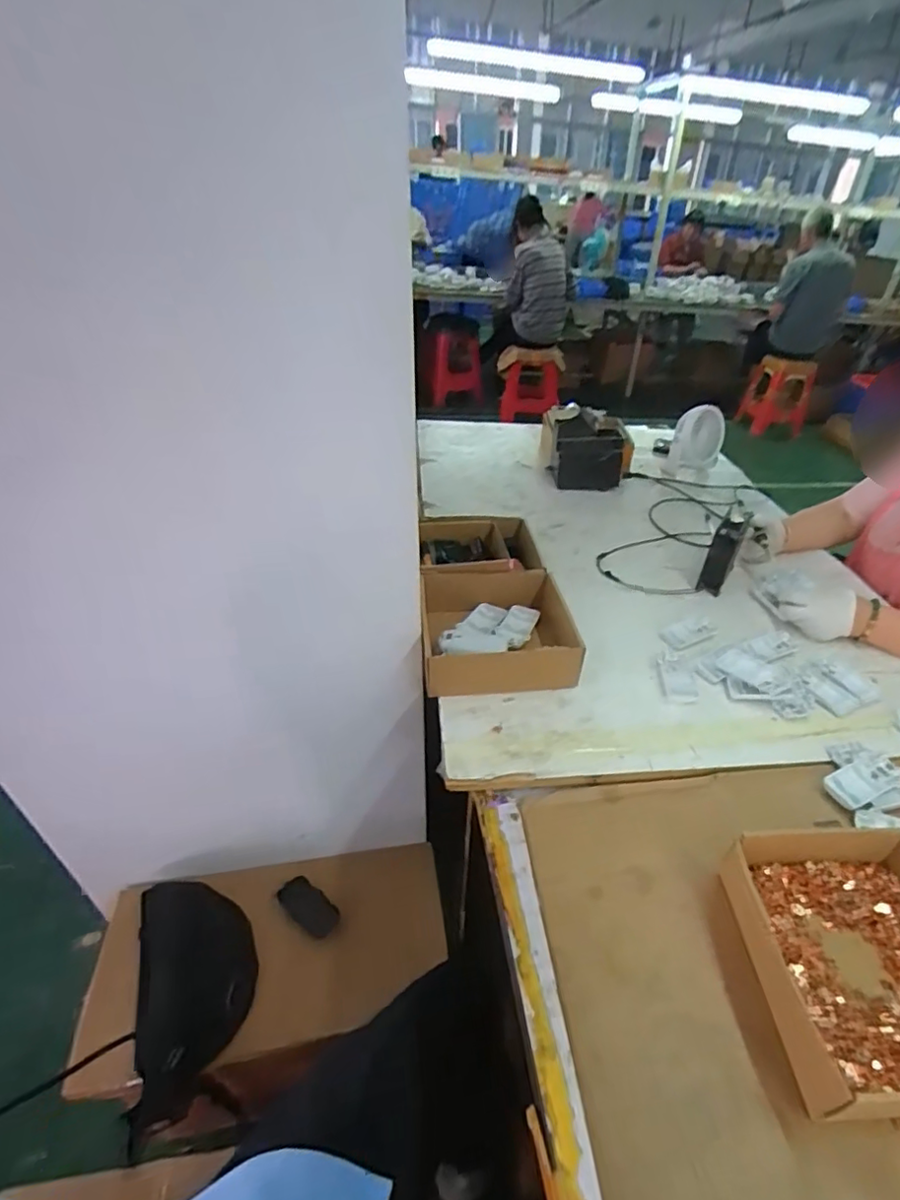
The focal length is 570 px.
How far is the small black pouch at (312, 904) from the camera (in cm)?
95.0
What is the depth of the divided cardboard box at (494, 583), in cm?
89.5
